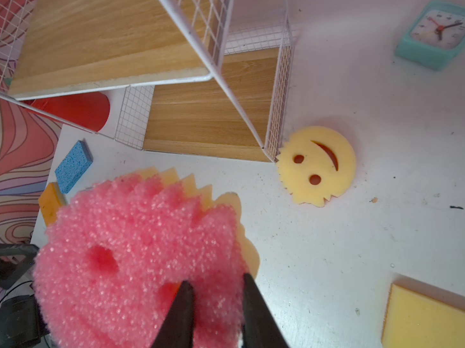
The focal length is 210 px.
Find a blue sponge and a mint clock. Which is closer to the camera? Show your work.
Blue sponge: at (76, 162), depth ~ 56.8 cm
Mint clock: at (447, 24), depth ~ 26.3 cm
Comparison: 26.3 < 56.8
Closer: mint clock
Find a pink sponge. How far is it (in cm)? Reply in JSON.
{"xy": [136, 238], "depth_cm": 9.1}
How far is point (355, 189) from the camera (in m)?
0.300
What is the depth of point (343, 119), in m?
0.322
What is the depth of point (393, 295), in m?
0.255
